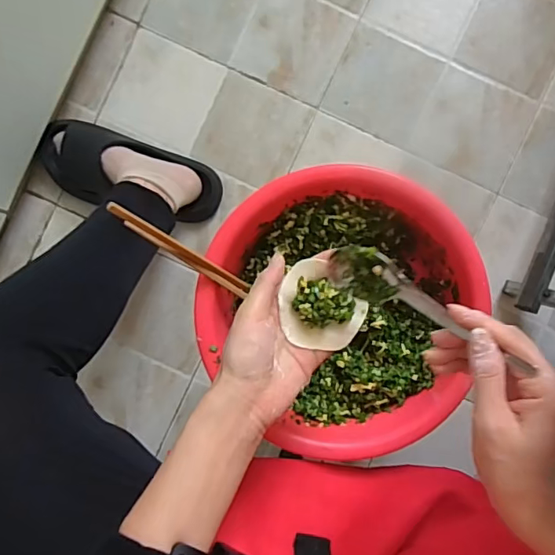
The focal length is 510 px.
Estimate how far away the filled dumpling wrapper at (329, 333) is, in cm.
41.0
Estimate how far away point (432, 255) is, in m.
0.475
